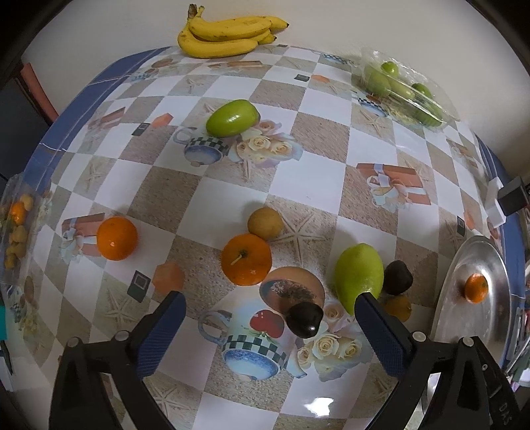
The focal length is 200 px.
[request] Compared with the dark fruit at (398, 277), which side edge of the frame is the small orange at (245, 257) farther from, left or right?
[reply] right
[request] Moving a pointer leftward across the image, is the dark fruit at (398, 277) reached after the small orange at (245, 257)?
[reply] no
